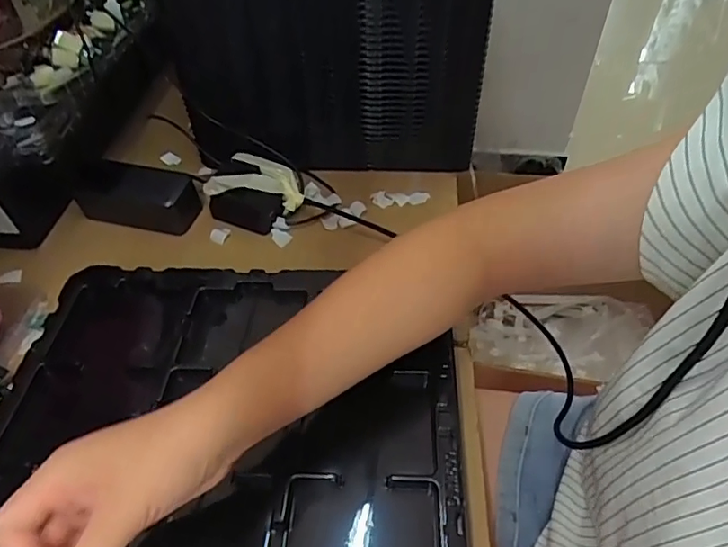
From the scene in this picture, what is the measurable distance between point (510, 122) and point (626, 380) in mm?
1134

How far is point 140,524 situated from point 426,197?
1.477 ft

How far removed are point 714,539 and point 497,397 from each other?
33.0 cm

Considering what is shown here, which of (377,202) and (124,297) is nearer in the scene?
(124,297)

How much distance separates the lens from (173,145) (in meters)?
0.676

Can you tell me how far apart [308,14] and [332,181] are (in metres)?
0.183

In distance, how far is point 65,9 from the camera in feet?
1.787

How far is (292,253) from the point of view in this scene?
599 millimetres

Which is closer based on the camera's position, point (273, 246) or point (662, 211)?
point (662, 211)

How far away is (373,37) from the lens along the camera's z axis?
548 mm

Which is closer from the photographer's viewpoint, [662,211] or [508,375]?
[662,211]

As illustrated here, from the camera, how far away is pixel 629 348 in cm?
112.8

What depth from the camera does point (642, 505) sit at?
0.309m

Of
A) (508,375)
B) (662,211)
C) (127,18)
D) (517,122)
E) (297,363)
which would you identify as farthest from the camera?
(517,122)

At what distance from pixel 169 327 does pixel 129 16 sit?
1.384 feet

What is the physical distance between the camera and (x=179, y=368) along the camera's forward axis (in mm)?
421

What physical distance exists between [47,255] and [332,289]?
395mm

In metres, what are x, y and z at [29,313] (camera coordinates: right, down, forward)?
(-0.324, 0.039, 0.527)

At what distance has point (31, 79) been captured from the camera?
0.523m

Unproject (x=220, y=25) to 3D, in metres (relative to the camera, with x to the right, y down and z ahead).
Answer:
(-0.158, -0.274, 0.602)

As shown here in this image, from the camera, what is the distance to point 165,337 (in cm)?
44.7

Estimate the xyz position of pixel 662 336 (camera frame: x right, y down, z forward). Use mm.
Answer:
(164, 35, 299)

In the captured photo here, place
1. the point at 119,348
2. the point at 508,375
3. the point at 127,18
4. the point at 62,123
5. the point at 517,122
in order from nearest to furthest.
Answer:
1. the point at 119,348
2. the point at 62,123
3. the point at 127,18
4. the point at 508,375
5. the point at 517,122
